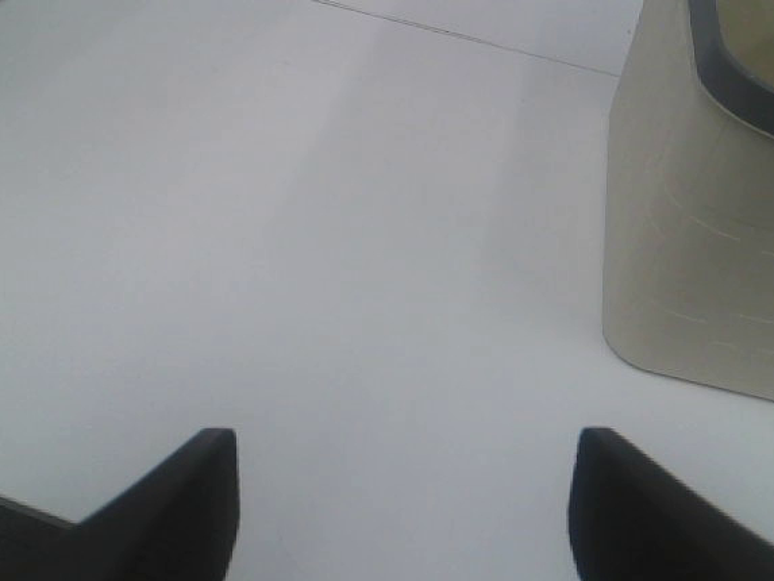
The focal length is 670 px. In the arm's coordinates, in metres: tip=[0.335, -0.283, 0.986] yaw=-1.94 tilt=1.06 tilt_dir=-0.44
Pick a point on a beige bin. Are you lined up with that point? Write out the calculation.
Beige bin: pixel (721, 264)
Going straight down, the gripper lands: below the image
Offset right in the image ≈ 0.183 m
Offset up in the image ≈ 0.183 m
Image right, in the arm's axes = (cos(yaw), sin(yaw)) = (cos(-1.94), sin(-1.94)) = (-0.361, -0.933)
Image up, in the arm's axes = (-sin(yaw), cos(yaw)) = (0.933, -0.361)
Move = offset right * image right + offset up * image up = 0.183 * (-0.361, -0.933) + 0.183 * (0.933, -0.361) = (0.105, -0.237) m
Goal = tip + move = (0.335, -0.283) + (0.105, -0.237) = (0.440, -0.520) m
Distance to move = sqrt(0.105^2 + (-0.237)^2) = 0.259 m
Lined up (within 0.02 m)? 0.259 >= 0.02, so no
